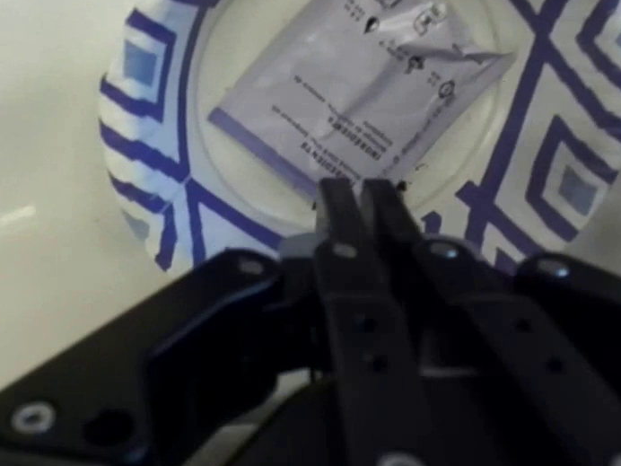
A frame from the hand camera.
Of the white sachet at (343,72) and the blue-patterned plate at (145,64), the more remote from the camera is the white sachet.
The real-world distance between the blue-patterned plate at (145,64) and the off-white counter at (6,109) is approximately 6 centimeters.
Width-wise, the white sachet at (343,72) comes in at 7 centimeters.
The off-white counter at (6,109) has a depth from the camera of 21 centimeters.
